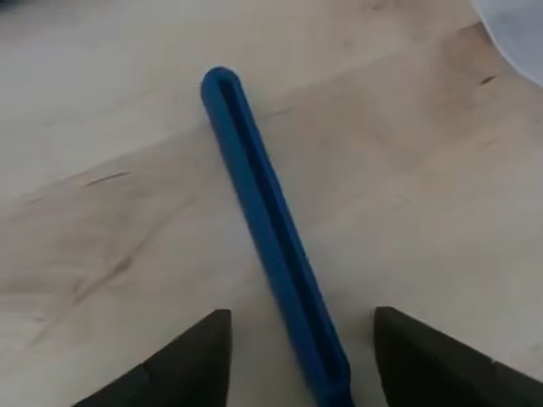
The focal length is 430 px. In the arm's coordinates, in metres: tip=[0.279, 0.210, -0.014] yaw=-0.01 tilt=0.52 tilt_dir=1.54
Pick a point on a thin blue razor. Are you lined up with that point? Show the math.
Thin blue razor: at (264, 218)
Going straight down, the gripper lands at: (307, 318)
Gap right in the image ≈ -0.010 m
Gap up in the image ≈ 0.026 m
Image right, in the arm's axes = (cos(yaw), sin(yaw)) = (cos(-0.01), sin(-0.01)) = (1.000, -0.010)
Image up, in the arm's axes = (-sin(yaw), cos(yaw)) = (0.010, 1.000)
Move = gap right × image right + gap up × image up = -0.010 × (1.000, -0.010) + 0.026 × (0.010, 1.000) = (-0.010, 0.026) m
New position = tip + move = (0.279, 0.210) + (-0.010, 0.026) = (0.269, 0.236) m
Distance to move = √((-0.010)² + 0.026²) = 0.028 m
Lined up (within 0.02 m)? 0.028 ≥ 0.02, so no
